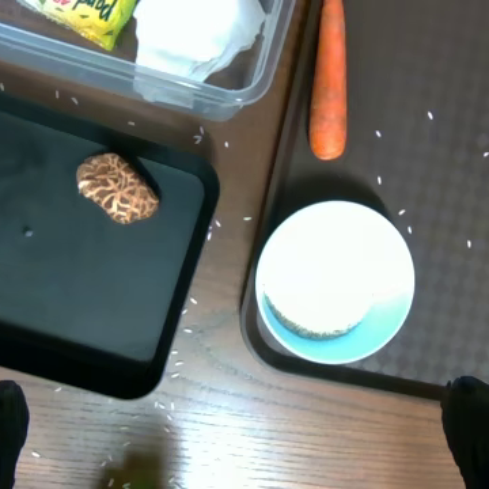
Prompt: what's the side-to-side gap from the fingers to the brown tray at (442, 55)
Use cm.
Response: 17.6 centimetres to the right, approximately.

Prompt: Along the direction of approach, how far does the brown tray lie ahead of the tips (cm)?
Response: 33.6 centimetres more.

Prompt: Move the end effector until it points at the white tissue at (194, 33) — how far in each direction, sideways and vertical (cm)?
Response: You'd go 3.0 centimetres to the left and 7.0 centimetres up.

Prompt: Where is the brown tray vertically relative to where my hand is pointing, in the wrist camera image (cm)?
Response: Target offset 5.3 centimetres up.

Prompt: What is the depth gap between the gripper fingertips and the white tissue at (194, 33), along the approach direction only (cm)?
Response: Estimated 29.5 centimetres.

